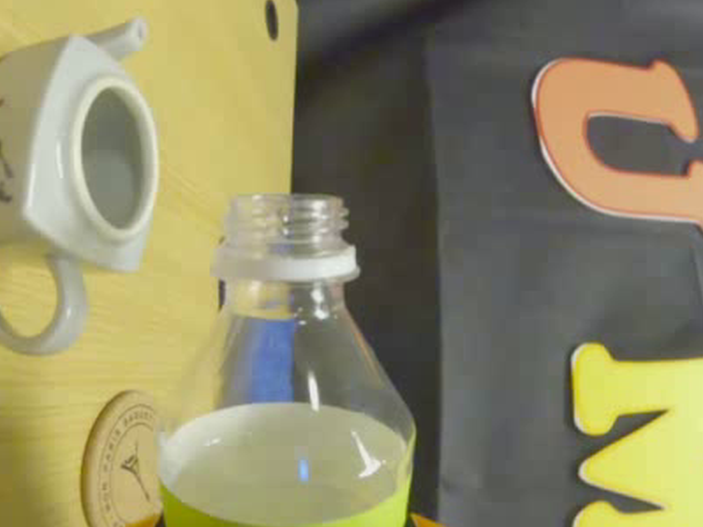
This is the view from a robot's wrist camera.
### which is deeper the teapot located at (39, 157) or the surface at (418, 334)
The surface at (418, 334).

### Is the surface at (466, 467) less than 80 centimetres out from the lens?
Yep.

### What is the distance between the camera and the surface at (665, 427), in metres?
Approx. 0.570 metres.

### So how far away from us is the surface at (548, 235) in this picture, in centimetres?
Approx. 67.1 centimetres.

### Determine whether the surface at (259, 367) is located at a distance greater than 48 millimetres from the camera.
Yep.

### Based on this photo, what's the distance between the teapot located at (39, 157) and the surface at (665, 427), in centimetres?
Approx. 68.4 centimetres.

